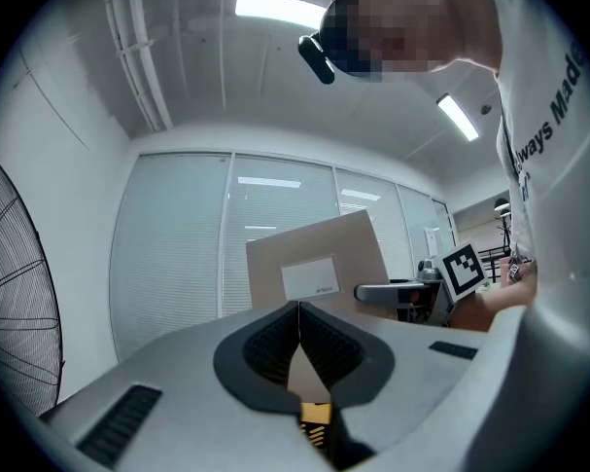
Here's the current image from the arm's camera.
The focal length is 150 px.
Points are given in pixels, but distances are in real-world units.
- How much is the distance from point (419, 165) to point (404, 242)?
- Approximately 2.07 meters.
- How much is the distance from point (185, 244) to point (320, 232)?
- Approximately 1.26 meters.
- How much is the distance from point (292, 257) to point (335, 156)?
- Approximately 1.88 meters.
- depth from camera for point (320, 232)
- 0.23 meters from the camera.
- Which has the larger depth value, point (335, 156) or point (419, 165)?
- Point (419, 165) is deeper.
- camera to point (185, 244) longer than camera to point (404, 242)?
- Nope
